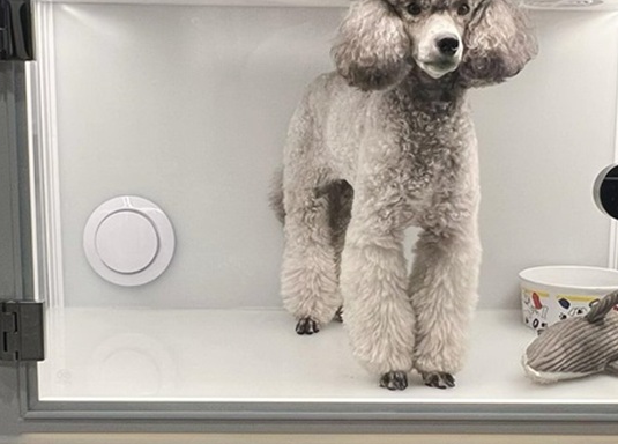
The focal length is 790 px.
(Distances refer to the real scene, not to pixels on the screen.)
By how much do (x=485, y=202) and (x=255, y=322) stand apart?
0.39m

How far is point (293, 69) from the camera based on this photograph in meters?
1.08

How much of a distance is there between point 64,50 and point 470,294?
0.64m

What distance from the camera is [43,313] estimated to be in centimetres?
91

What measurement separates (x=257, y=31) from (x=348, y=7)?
15cm

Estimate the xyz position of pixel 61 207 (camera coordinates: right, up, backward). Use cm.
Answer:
(-33, 2, -105)

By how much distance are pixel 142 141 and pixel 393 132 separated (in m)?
0.37

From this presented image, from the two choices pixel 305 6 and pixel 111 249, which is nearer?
pixel 305 6

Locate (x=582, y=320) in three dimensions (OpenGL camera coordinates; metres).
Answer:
(0.36, -0.13, -1.04)

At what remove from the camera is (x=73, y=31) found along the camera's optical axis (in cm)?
110

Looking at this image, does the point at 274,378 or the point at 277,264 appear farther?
the point at 277,264

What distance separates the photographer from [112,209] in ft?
3.79

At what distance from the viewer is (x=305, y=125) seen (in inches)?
45.2

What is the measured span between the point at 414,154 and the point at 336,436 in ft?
1.15

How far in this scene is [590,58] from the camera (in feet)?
3.48

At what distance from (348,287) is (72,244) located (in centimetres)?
39

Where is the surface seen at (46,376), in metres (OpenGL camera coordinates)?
(-0.31, -0.18, -0.94)

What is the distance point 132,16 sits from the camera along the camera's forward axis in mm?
1141

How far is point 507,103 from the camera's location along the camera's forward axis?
3.46 feet

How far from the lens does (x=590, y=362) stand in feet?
3.27
